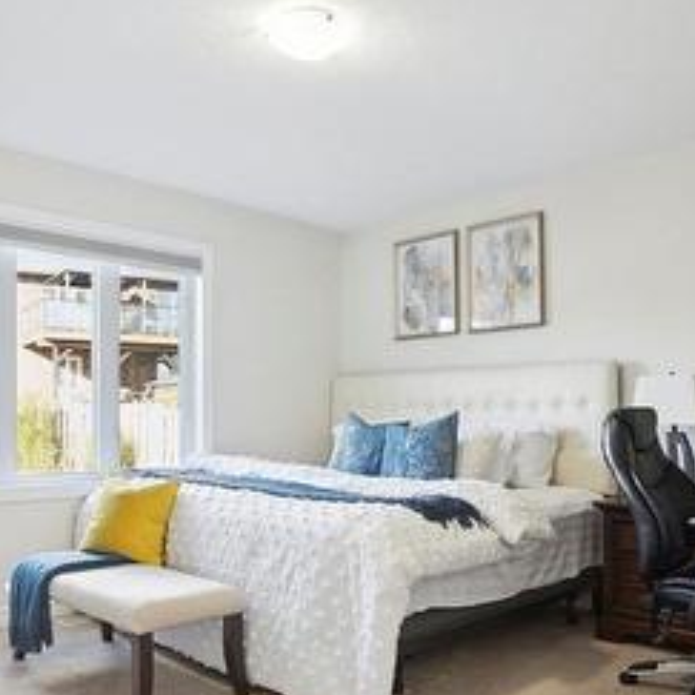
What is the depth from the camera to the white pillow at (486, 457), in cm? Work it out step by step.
Edge pixels: (457, 457), (507, 457)
Real size across the view ~ 26.2 cm
Size in pixels = 507 - 457 = 50 px
Focal length ~ 730 px
Depth = focal length * real size / size in pixels = 730 * 26.2 / 50 = 382.5 cm
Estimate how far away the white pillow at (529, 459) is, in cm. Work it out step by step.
Edge pixels: (532, 431), (532, 488)
Real size across the view ~ 30.0 cm
Size in pixels = 488 - 431 = 57 px
Depth = focal length * real size / size in pixels = 730 * 30.0 / 57 = 384.2 cm
